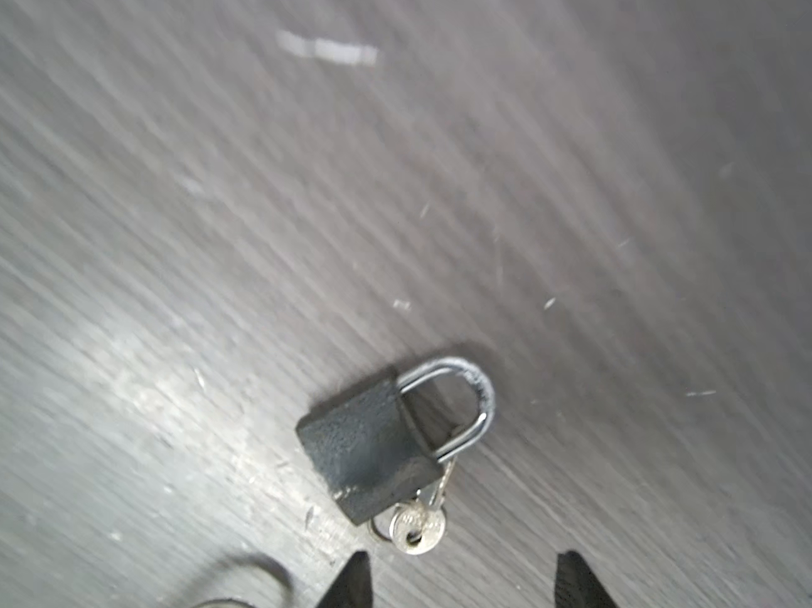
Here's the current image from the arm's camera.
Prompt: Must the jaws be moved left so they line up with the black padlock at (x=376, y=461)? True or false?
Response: true

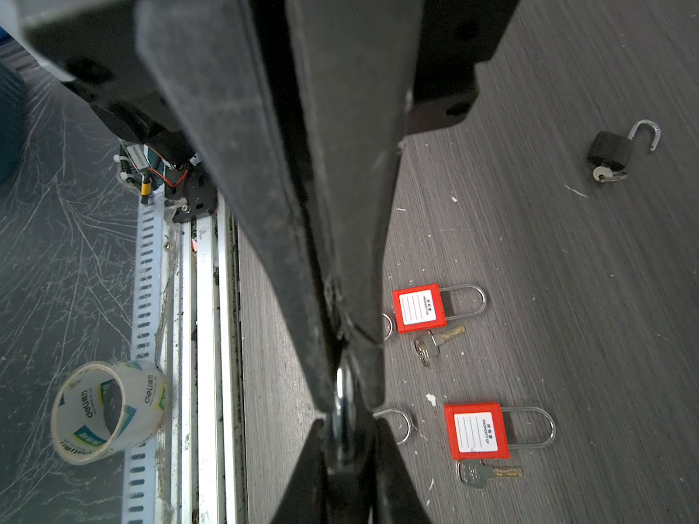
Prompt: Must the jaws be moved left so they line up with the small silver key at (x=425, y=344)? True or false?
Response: false

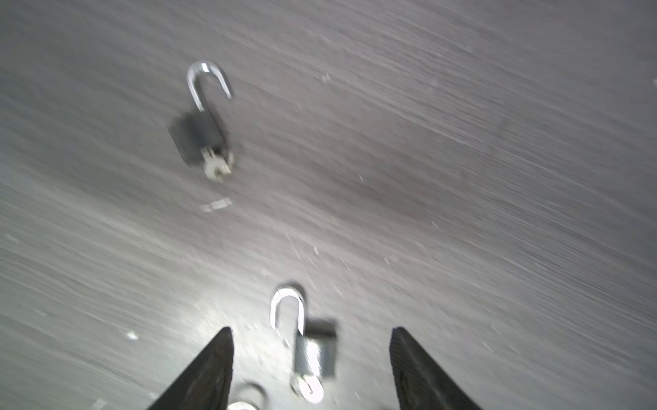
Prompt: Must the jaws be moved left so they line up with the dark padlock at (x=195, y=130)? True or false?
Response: true

